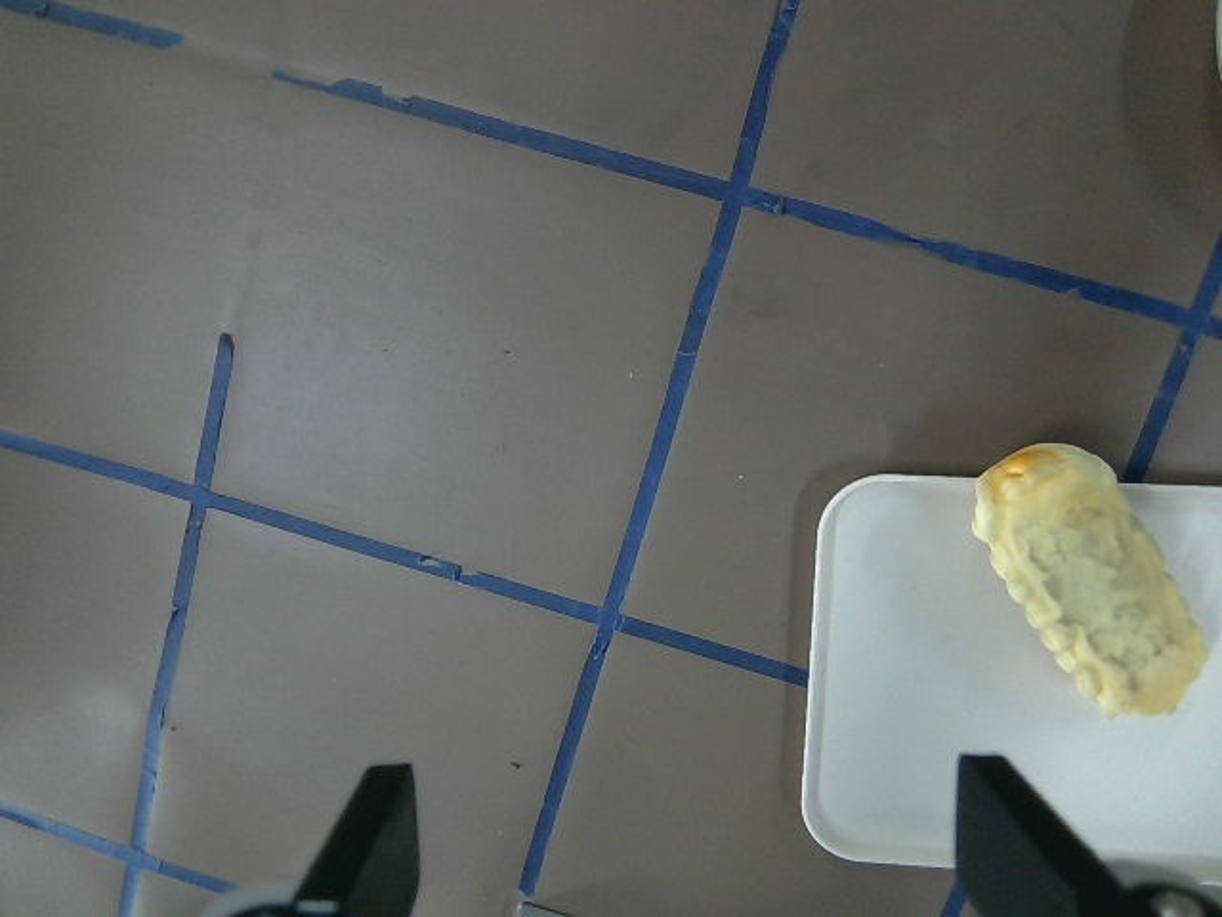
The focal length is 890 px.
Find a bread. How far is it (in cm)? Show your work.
Pixel: (1075, 558)
Opposite edges: (1014, 455), (1169, 712)
Apparent size = sqrt((1169 - 1014)^2 + (712 - 455)^2) = 300 px
True size: about 15.0 cm
Depth = focal length * true size / apparent size = 890 * 15.0 / 300 = 44.5 cm
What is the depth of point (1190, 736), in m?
0.473
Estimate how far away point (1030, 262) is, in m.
0.440
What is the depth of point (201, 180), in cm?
47.4
